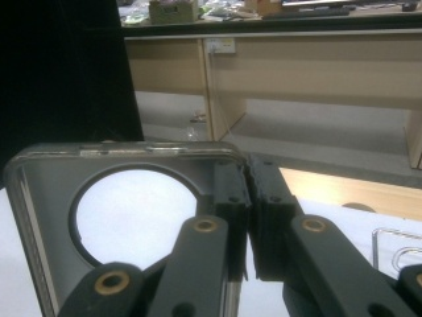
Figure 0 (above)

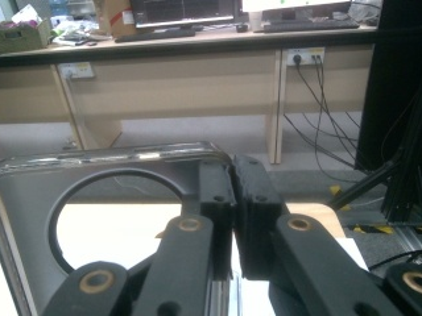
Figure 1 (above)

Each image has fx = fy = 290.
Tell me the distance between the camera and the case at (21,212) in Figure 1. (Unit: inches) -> 5.0 inches
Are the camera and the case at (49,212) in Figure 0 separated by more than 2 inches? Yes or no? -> Yes
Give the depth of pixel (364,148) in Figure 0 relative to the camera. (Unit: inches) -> 67.3 inches
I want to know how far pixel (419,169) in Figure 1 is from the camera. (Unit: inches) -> 43.8 inches
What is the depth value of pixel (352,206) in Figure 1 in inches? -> 52.8 inches
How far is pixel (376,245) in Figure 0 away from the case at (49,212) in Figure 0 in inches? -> 9.5 inches
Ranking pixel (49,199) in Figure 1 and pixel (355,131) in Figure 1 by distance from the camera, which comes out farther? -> Pixel (355,131) in Figure 1
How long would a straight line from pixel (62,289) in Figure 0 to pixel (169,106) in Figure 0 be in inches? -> 101.5 inches
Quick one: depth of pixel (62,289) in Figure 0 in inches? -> 5.9 inches
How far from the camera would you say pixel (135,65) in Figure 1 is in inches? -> 59.3 inches
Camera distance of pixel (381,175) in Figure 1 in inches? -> 46.6 inches
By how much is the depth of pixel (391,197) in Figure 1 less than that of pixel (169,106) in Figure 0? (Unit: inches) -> 56.2 inches
